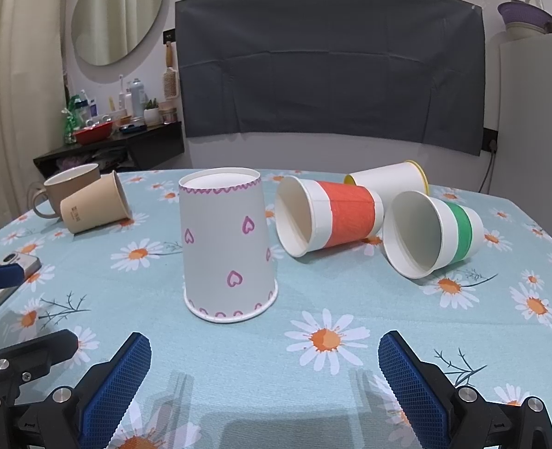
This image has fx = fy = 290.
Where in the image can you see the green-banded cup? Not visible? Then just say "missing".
column 432, row 234
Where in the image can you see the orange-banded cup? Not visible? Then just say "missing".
column 329, row 221
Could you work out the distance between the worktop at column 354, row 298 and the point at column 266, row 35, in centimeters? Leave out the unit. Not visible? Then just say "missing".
98.3
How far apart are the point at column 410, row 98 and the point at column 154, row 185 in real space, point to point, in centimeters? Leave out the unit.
86.0
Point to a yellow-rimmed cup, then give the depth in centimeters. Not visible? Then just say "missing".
column 391, row 177, 30.9 centimeters
